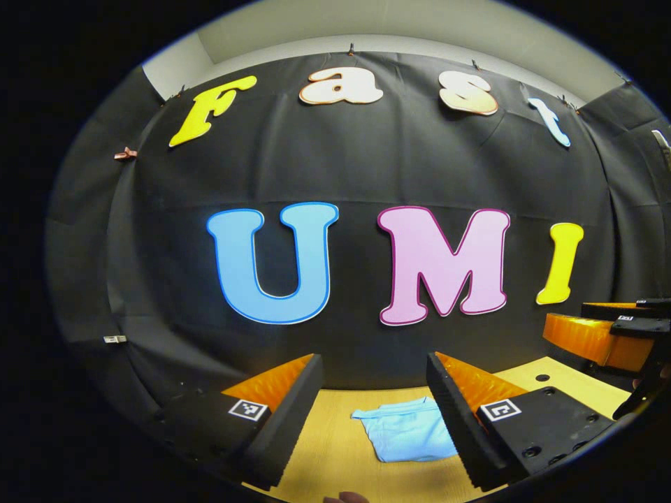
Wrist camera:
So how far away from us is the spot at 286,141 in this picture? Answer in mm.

roughly 497 mm

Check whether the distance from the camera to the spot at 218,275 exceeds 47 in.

no

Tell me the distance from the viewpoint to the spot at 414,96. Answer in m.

roughly 0.465 m

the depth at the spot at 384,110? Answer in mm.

roughly 476 mm

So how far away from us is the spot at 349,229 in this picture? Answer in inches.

roughly 19.3 in

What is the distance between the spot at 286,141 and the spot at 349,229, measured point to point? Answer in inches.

roughly 12.1 in

